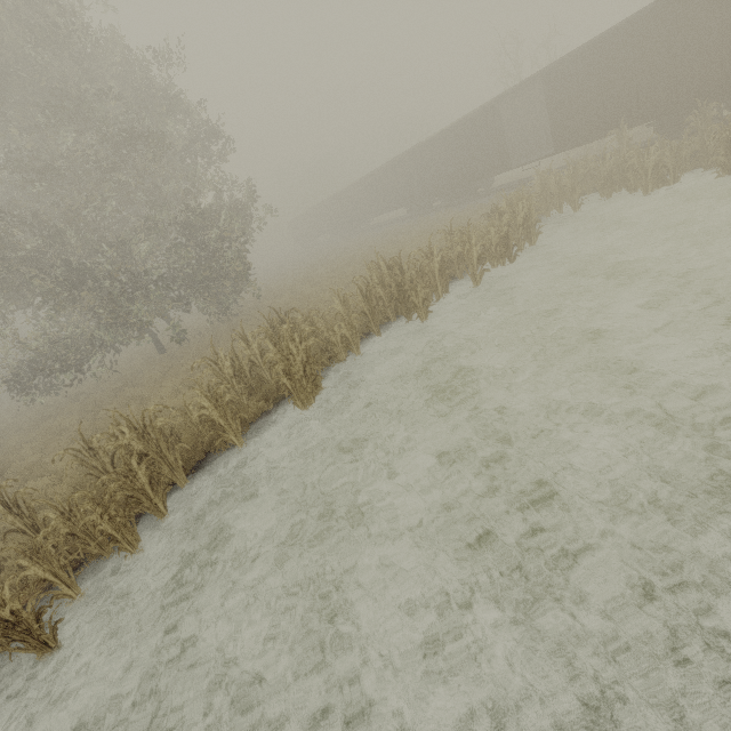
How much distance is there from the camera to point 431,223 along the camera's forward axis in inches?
1014

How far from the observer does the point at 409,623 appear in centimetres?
383

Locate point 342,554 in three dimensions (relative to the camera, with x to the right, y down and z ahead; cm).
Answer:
(-31, 252, 487)

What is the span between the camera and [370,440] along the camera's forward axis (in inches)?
269

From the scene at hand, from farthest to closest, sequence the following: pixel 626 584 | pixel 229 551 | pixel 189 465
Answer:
pixel 189 465 → pixel 229 551 → pixel 626 584

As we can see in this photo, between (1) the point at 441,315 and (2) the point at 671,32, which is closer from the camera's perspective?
(1) the point at 441,315

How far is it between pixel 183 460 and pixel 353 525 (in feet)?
14.7

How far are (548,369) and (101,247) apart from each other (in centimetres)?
1767

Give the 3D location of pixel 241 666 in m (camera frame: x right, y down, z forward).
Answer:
(-1.37, 3.34, 4.05)

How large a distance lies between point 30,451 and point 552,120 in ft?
86.5

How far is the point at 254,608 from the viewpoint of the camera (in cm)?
463

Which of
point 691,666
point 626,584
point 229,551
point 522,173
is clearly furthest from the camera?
point 522,173

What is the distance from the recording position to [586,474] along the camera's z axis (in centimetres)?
461

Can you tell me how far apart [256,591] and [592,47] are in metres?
22.1

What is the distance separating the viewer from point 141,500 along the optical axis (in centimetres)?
640

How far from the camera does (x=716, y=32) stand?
12211mm

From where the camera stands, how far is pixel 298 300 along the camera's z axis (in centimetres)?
1889

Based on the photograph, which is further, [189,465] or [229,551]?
[189,465]

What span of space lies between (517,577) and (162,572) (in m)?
5.19

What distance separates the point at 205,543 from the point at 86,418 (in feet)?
39.7

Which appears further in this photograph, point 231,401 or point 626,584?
point 231,401

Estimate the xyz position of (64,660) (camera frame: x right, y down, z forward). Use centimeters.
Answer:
(-403, 395, 489)
